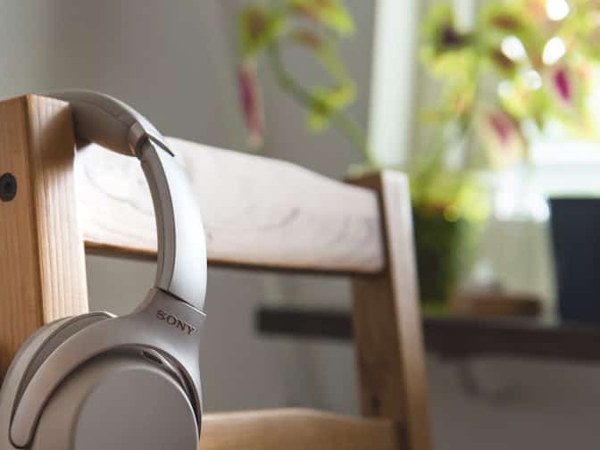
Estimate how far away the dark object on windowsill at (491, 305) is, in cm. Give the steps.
Opposite edges: (451, 303), (542, 304)
True span ≈ 6.8 cm
Span in the image = √((542 − 451)² + (304 − 303)²) = 91 px
Focal length ≈ 2030 px
Depth = focal length × true span / span in the image = 2030 × 6.8 / 91 = 151.7 cm
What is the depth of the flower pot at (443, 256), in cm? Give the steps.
Opposite edges: (435, 207), (442, 307)
True span ≈ 7.9 cm
Span in the image = √((442 − 435)² + (307 − 207)²) = 100 px
Depth = focal length × true span / span in the image = 2030 × 7.9 / 100 = 160.4 cm
